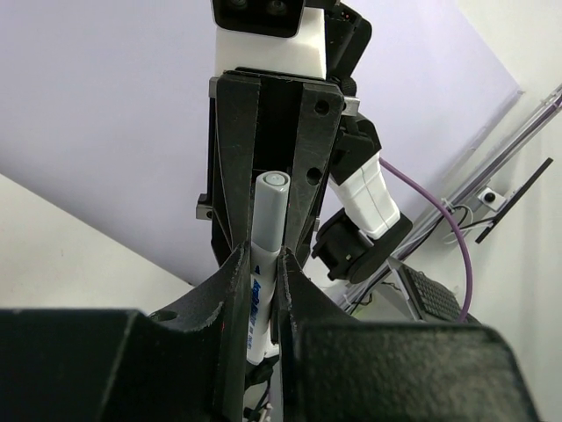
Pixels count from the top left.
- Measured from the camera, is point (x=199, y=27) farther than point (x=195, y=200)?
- no
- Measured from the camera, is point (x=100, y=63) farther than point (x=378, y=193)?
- yes
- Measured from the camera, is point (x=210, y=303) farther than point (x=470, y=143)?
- no
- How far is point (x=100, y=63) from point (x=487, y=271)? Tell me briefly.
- 119.0 centimetres or so.
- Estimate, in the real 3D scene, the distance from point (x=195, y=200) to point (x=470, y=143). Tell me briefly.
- ~69.2 centimetres
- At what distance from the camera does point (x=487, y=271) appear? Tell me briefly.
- About 107.1 centimetres from the camera.
